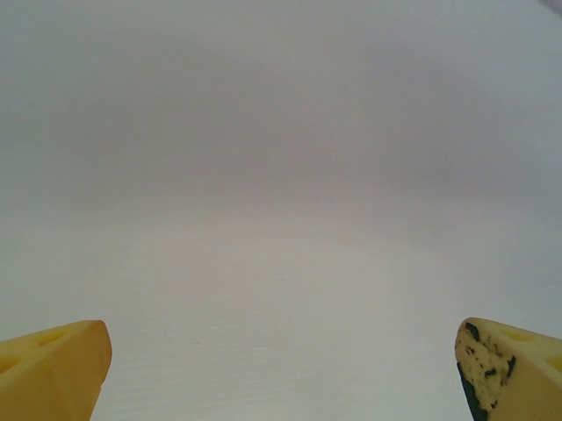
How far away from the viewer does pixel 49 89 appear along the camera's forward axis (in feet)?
0.566

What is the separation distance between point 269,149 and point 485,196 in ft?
0.805

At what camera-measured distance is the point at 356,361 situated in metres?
0.238

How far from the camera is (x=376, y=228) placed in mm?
266

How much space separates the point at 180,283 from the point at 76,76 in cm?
12.3

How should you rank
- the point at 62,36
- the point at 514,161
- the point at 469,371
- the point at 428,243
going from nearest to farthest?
1. the point at 469,371
2. the point at 62,36
3. the point at 428,243
4. the point at 514,161

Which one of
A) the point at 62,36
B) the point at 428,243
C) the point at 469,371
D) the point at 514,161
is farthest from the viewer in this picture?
the point at 514,161

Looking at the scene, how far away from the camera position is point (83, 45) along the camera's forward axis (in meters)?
0.183

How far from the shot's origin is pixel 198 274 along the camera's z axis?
0.195 metres

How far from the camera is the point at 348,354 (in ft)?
0.775

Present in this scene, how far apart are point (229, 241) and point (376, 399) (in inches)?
6.12

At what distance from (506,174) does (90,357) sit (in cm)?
41.7

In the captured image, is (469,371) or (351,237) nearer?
(469,371)

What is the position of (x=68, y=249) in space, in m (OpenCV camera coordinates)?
(-0.102, 0.019, 0.166)

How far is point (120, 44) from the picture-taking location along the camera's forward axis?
19.3cm

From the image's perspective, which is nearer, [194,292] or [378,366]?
[194,292]

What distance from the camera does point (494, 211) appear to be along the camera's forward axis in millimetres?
349

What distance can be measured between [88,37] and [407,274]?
0.268 m

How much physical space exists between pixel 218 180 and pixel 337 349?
0.453 ft

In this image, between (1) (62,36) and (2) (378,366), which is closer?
(1) (62,36)

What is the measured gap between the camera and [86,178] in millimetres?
175

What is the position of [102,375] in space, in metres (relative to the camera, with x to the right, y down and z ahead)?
(-0.047, 0.045, 0.092)

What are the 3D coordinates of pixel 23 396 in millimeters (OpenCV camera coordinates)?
(-48, 35, 65)
